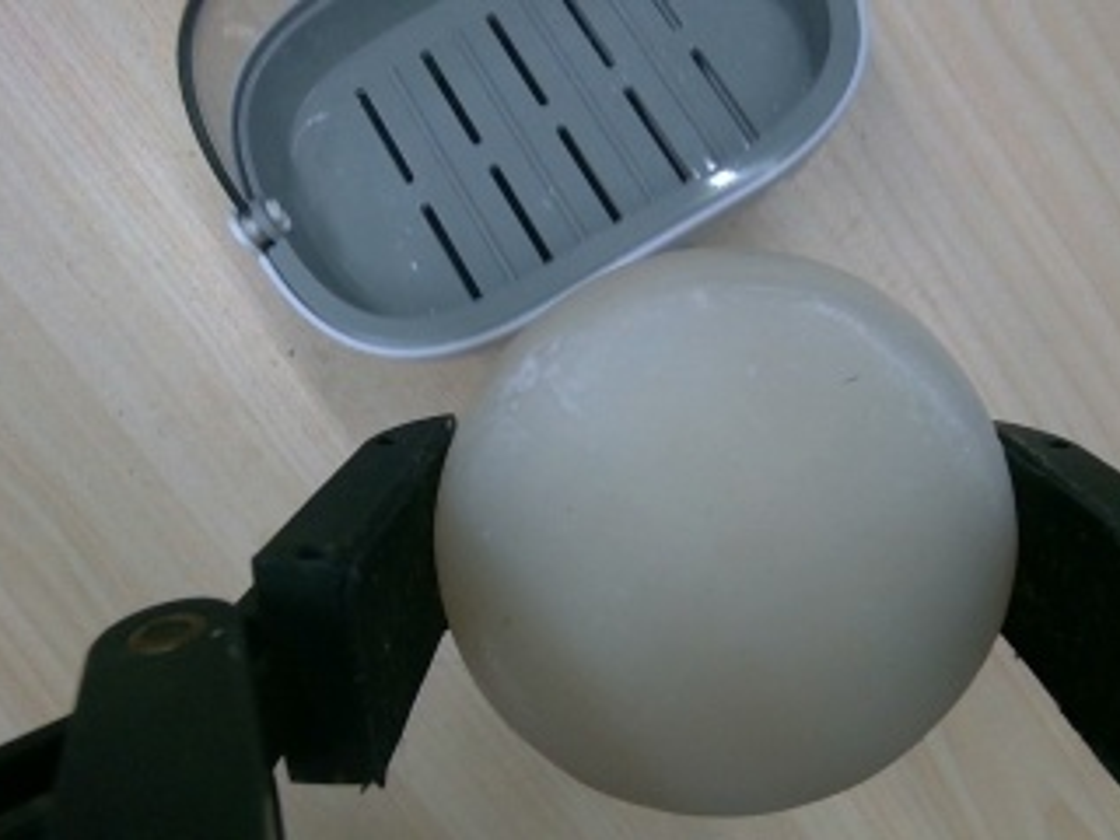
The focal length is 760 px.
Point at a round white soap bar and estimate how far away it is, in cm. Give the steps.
Position in the image: (726, 537)
Edge pixels: (439, 533), (1013, 533)
Size in the image = 1013 − 439 = 574 px
Actual size ≈ 6.2 cm
Distance from the camera = focal length × actual size / size in the image = 760 × 6.2 / 574 = 8.2 cm
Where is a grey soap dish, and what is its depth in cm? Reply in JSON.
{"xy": [470, 148], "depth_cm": 16.6}
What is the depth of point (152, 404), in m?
0.191
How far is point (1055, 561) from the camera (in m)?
0.080
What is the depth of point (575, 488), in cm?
7.7
